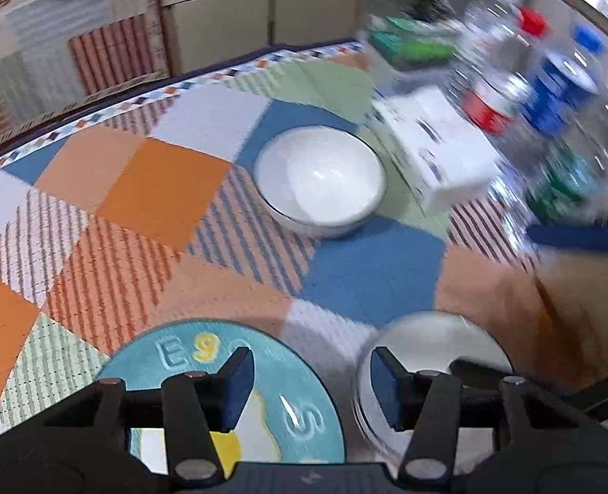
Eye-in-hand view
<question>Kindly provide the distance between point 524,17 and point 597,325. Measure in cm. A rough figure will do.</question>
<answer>29 cm.</answer>
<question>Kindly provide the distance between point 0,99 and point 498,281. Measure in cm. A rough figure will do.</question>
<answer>137 cm.</answer>
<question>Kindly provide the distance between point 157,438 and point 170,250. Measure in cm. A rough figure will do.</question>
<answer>18 cm.</answer>
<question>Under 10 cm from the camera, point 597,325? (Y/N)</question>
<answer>N.</answer>
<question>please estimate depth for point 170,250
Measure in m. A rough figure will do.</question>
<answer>0.37 m.</answer>
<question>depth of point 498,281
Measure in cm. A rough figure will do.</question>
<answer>37 cm.</answer>
